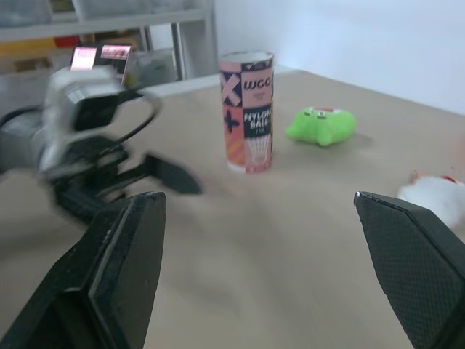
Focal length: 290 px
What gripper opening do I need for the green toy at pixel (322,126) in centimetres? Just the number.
5.6
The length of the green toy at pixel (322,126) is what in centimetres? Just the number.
9.0
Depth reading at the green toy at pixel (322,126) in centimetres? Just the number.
41.0
